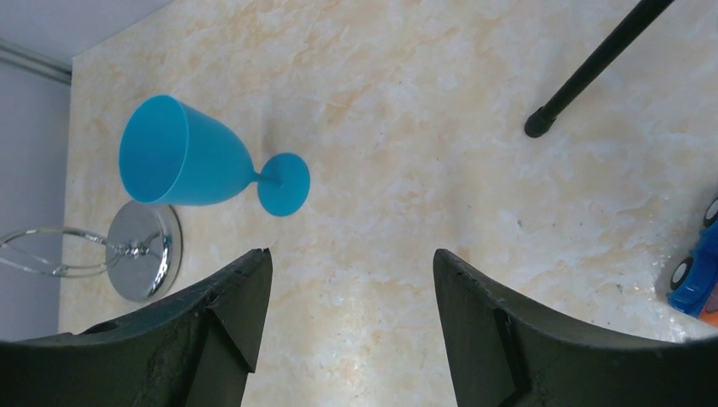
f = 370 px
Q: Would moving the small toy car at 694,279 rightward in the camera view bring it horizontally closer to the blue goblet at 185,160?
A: no
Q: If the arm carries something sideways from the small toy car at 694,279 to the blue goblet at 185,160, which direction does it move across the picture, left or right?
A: left
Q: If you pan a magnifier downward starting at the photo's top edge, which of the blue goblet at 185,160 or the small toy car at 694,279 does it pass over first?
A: the blue goblet
